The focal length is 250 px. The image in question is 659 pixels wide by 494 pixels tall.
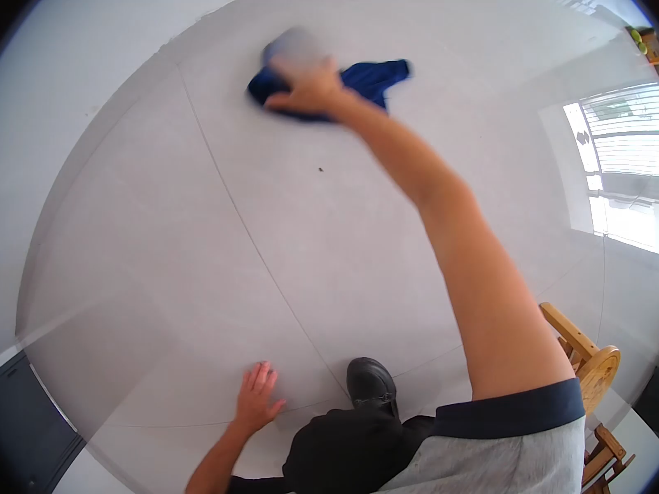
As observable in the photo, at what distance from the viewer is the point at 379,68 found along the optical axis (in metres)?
0.328

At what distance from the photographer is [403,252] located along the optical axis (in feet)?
1.361

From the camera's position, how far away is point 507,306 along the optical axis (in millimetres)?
138

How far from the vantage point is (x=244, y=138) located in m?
0.379

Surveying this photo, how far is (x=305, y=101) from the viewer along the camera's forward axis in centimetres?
30.6

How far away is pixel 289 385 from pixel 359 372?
15.5cm

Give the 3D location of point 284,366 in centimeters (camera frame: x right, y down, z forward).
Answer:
(-8.9, 23.7, 45.7)

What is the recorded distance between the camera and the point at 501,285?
0.486ft

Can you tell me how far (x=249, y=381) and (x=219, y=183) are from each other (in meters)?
0.378

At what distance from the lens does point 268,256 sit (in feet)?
1.371

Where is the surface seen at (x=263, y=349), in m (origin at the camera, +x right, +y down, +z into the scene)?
(-0.130, 0.203, 0.458)

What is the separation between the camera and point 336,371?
0.456 m

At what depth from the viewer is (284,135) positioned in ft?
1.234

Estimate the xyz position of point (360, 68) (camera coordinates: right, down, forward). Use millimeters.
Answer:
(48, -288, 330)

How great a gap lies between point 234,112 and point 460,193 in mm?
376

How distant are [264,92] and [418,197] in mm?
291

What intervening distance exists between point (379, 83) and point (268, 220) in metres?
0.287
